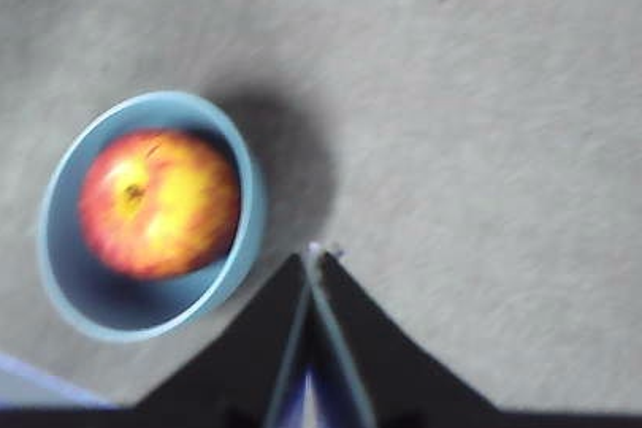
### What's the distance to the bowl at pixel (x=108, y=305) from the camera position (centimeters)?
approximately 35.6 cm

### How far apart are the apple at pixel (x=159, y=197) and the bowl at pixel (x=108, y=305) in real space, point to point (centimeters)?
approximately 6.5 cm

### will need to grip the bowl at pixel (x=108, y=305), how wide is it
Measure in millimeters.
approximately 123 mm

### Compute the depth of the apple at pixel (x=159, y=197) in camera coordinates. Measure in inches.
approximately 13.3 in

